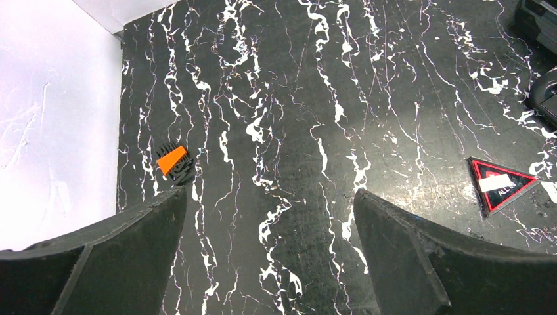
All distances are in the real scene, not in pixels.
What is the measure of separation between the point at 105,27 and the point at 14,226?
45.9 centimetres

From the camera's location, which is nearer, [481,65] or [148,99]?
[481,65]

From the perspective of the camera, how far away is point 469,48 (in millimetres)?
371

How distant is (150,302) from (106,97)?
553mm

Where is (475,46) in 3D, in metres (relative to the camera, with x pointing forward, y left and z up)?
(0.370, -0.267, 0.151)

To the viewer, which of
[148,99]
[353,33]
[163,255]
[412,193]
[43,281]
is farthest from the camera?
[148,99]

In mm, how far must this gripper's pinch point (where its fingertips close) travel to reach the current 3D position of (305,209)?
230

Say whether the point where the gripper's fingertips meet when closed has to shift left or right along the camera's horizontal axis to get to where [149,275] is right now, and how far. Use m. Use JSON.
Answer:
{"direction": "left", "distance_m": 0.044}

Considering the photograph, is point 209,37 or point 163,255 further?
point 209,37

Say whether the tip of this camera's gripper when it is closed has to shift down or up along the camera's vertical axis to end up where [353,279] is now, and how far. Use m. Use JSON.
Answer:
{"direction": "down", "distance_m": 0.121}

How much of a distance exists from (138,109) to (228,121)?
19.4 centimetres

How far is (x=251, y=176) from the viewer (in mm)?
409

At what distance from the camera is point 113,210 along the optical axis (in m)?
0.464

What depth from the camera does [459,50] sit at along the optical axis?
375 millimetres

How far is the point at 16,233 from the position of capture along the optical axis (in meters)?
0.351

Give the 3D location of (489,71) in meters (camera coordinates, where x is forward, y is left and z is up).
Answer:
(0.355, -0.274, 0.112)

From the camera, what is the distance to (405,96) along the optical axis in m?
0.378

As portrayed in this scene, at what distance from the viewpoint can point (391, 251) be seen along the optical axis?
4.04 inches

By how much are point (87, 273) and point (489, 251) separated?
0.098 meters

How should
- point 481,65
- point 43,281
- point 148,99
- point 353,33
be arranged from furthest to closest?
point 148,99 > point 353,33 > point 481,65 > point 43,281

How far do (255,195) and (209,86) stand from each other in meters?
0.212

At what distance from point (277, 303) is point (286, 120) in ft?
0.807

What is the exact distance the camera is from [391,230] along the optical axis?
102mm

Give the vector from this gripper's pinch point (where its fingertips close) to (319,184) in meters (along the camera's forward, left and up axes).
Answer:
(0.226, -0.063, -0.015)

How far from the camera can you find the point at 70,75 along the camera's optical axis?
0.495 meters

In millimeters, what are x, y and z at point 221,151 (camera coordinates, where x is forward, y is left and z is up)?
(437, 80, 14)

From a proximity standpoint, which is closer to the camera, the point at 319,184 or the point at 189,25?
the point at 319,184
